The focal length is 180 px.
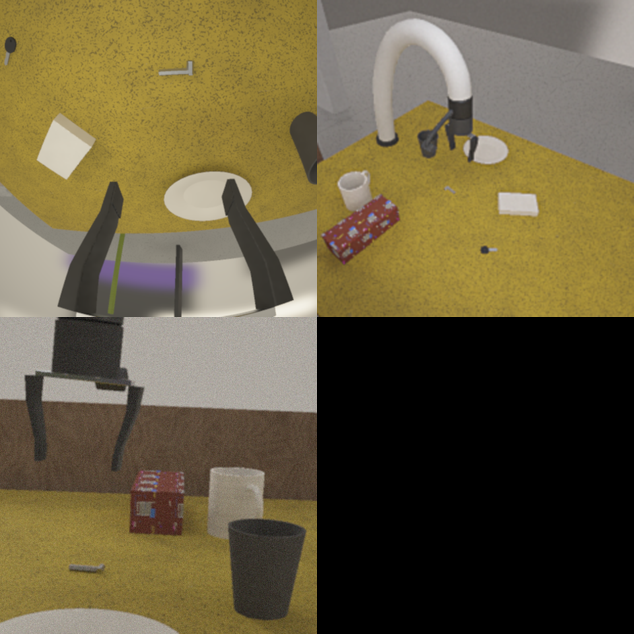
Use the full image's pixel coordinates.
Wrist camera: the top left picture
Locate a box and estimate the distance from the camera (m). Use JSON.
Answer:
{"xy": [64, 146], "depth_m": 0.274}

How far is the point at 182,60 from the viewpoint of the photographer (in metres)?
0.189

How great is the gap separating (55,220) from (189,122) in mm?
586

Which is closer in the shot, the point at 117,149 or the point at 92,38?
the point at 92,38

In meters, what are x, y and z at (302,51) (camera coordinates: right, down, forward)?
(0.176, -0.135, 0.148)

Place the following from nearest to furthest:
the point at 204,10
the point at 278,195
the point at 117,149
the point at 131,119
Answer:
1. the point at 204,10
2. the point at 131,119
3. the point at 117,149
4. the point at 278,195

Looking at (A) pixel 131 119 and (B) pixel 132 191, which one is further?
(B) pixel 132 191

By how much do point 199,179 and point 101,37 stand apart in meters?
0.266

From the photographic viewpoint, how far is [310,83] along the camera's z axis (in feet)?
0.570

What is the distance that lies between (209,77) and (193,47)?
4.3cm

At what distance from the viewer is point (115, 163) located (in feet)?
1.053

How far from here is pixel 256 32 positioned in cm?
14.9

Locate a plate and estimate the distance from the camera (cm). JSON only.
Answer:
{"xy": [202, 195], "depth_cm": 35.9}

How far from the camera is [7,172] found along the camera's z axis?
0.394 meters

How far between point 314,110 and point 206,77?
0.181m

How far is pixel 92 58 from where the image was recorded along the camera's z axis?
194 millimetres

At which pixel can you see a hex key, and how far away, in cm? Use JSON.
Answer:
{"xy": [179, 70], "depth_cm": 19.2}

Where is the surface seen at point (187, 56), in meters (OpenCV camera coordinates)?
(0.031, -0.117, 0.185)

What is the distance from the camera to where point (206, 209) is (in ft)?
1.288

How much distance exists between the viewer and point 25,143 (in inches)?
12.16
